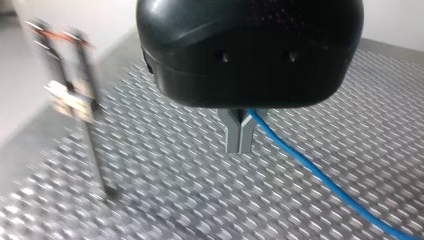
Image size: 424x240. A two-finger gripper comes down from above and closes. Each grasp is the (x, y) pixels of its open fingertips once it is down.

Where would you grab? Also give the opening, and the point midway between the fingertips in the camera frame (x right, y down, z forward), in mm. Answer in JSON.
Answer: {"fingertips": [[28, 90], [103, 53]], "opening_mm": 60, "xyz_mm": [-99, -38, 208]}

